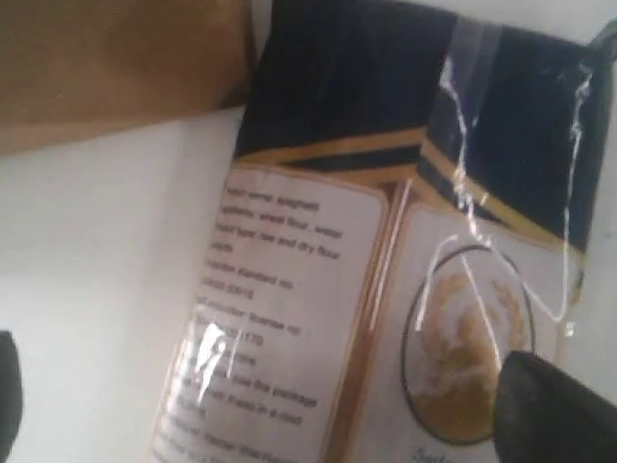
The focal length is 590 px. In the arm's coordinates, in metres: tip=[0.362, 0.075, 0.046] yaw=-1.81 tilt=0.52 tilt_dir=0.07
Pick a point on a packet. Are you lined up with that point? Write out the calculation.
Packet: pixel (402, 160)
Going straight down, the gripper lands at: (266, 380)
Gap right in the picture ≈ 0.029 m
Gap up in the picture ≈ 0.048 m
Picture right, in the arm's axes = (cos(yaw), sin(yaw)) = (cos(-1.81), sin(-1.81)) = (-0.237, -0.972)
Picture up, in the arm's axes = (-sin(yaw), cos(yaw)) = (0.972, -0.237)
Move = gap right * picture right + gap up * picture up = 0.029 * (-0.237, -0.972) + 0.048 * (0.972, -0.237) = (0.040, -0.040) m
Goal = tip + move = (0.362, 0.075) + (0.040, -0.040) = (0.402, 0.035) m
Distance to move = sqrt(0.040^2 + (-0.040)^2) = 0.057 m
Lined up (within 0.02 m)? 0.057 >= 0.02, so no
